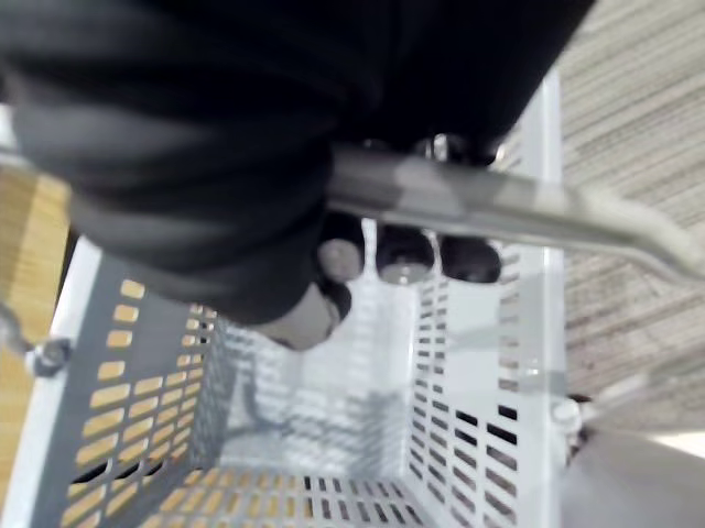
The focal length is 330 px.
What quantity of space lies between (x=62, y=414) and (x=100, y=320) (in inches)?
1.76

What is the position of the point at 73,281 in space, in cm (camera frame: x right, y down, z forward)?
(-13.0, 0.2, 15.9)

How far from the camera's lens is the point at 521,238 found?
7.6 cm

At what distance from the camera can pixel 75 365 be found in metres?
0.155

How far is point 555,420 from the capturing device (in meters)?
0.162

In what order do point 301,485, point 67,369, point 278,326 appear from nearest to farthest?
point 278,326, point 67,369, point 301,485

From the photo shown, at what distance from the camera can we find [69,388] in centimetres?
15.3

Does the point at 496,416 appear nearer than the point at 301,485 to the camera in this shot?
Yes

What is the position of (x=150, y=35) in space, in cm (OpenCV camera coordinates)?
(-2.1, -2.6, 3.5)

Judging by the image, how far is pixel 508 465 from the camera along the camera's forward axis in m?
0.197

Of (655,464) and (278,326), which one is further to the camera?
(655,464)

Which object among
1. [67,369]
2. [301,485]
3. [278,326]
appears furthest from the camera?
[301,485]

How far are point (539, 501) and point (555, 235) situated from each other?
6.05 inches

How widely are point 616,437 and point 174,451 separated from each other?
1.057 feet

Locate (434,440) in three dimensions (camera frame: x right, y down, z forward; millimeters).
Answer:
(77, 139, 282)

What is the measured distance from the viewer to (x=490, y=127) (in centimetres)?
7.4

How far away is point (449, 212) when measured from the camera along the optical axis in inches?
2.74

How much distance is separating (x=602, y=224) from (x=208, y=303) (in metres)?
0.086

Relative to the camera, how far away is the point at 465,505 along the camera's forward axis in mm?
229

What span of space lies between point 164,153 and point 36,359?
156 mm

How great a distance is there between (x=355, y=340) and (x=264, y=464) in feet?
0.479

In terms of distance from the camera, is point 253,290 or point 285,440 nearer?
point 253,290

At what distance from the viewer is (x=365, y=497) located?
0.929ft
